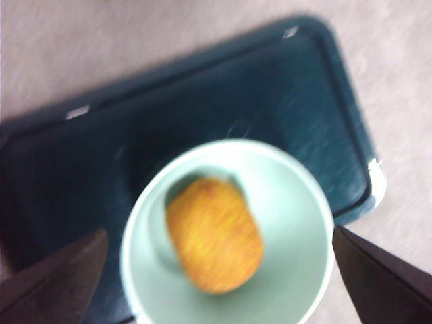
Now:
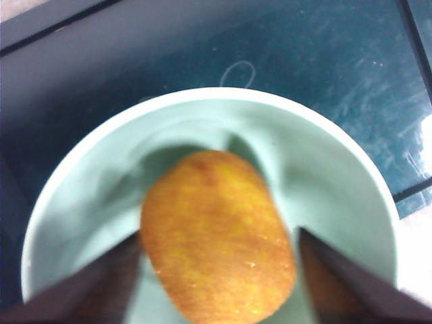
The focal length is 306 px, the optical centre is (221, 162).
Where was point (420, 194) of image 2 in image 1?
[351, 212]
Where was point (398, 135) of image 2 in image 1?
[336, 173]
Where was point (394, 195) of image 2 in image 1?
[334, 212]
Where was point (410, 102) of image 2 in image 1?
[343, 153]
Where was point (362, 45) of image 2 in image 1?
[313, 117]
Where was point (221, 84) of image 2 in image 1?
[227, 134]
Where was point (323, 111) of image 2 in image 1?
[290, 155]
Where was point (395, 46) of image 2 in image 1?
[333, 118]
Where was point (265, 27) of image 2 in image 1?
[256, 102]
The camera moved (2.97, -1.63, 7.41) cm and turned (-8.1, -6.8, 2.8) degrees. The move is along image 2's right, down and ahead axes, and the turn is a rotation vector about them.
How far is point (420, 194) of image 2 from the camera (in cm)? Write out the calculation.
Match in image 1: (351, 212)
Lens distortion: small
With the camera's turn undone = (351, 212) rotated by (8.1, 6.8, -2.8) degrees = (396, 162)
Disparity in y = 162 - 194 = -32 px
Pixels from centre = 162 - 162 = 0 px
Depth = (focal length * move down - pixels from centre * move ahead) / disparity = (306 * (-1.63) - 0 * 7.41) / (-32) = (-498.78 - 0) / (-32) = -498.78 / (-32) = 15.6 cm
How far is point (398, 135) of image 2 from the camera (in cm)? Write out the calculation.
Match in image 1: (336, 173)
Lens distortion: small
With the camera's turn undone = (336, 173) rotated by (8.1, 6.8, -2.8) degrees = (380, 122)
Disparity in x = 380 - 398 = -18 px
Pixels from centre = 380 - 221 = 159 px
Depth = (focal length * move right - pixels from centre * move ahead) / disparity = (306 * 2.97 - 159 * 7.41) / (-18) = (908.82 - 1178.19) / (-18) = -269.37 / (-18) = 15.0 cm
